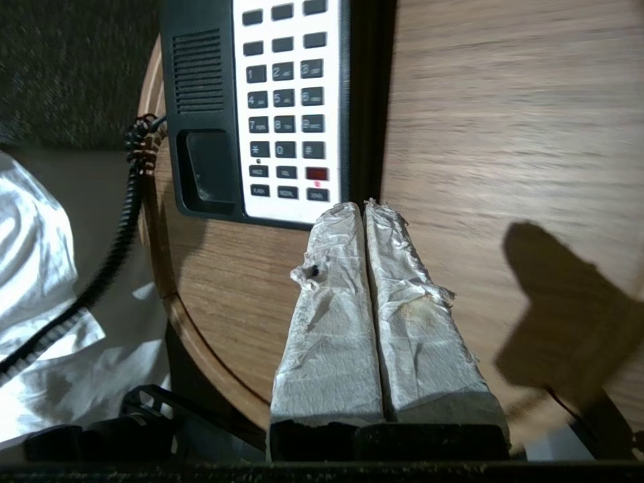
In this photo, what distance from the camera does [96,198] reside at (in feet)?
2.216

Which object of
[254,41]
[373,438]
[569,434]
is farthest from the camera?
[254,41]

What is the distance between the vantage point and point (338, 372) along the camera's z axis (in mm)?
76

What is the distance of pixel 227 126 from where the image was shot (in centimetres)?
28.2

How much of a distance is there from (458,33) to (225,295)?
25.2cm

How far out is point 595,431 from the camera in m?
0.220

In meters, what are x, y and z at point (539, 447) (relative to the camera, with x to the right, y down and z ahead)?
(0.115, 0.109, 0.225)

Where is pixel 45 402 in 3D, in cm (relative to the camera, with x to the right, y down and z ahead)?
(-42.5, 24.8, 65.7)

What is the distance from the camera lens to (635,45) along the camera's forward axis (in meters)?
0.191

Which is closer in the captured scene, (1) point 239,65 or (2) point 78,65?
(1) point 239,65

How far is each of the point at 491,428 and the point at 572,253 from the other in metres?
0.186

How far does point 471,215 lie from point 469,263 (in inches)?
1.09

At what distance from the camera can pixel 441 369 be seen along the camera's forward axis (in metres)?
0.076

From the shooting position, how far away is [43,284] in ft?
1.951

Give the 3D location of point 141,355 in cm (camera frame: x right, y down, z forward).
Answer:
(-33.0, 21.0, 78.5)

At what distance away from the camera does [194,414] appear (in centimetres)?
59.4

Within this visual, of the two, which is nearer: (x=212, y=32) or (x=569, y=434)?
(x=569, y=434)

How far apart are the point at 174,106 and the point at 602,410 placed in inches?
12.63

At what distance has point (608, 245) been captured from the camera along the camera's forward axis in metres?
0.208

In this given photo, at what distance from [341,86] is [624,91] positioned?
13.6 centimetres

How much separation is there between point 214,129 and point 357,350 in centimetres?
24.7

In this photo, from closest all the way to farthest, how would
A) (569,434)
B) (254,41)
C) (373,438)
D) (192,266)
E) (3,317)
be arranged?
(373,438) < (569,434) < (254,41) < (192,266) < (3,317)

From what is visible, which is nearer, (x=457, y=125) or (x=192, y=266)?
(x=457, y=125)
